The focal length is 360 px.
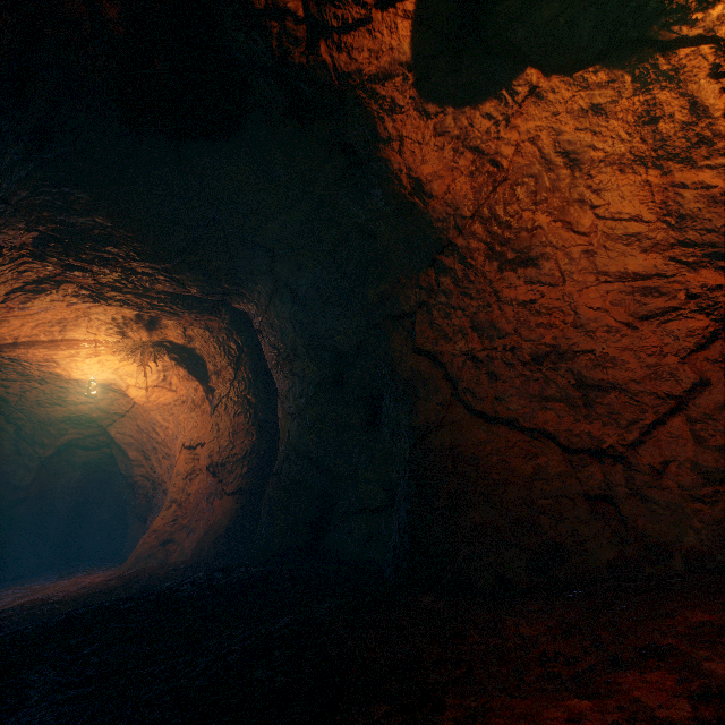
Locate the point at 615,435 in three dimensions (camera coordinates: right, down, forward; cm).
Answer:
(218, 63, 312)

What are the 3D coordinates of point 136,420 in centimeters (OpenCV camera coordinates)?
(-646, 167, 1037)

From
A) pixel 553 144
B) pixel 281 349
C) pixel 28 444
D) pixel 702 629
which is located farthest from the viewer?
pixel 28 444

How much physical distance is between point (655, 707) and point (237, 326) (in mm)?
7359

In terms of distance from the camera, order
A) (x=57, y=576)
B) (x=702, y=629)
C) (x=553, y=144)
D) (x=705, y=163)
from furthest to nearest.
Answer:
(x=57, y=576)
(x=553, y=144)
(x=705, y=163)
(x=702, y=629)

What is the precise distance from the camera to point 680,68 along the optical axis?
2719mm

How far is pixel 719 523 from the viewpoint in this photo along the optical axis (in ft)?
8.16

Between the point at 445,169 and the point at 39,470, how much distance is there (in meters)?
13.2

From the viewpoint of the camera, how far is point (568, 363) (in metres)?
3.60

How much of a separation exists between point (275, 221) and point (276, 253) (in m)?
0.56

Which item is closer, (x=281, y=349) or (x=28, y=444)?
(x=281, y=349)

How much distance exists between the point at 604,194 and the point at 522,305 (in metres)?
1.20

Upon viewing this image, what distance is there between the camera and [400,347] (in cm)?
463

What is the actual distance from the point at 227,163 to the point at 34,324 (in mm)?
6068

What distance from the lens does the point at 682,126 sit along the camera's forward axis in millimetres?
2836

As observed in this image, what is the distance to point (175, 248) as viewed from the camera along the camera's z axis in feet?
17.7

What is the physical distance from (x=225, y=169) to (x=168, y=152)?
67 cm

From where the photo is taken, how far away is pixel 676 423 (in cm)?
294

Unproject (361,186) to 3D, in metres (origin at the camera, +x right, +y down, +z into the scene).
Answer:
(-0.01, -2.19, 4.51)

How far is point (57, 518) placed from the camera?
1075cm

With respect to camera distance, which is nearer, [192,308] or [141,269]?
[141,269]

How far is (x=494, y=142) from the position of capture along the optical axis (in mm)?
3736

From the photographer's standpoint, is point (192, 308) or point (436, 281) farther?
point (192, 308)
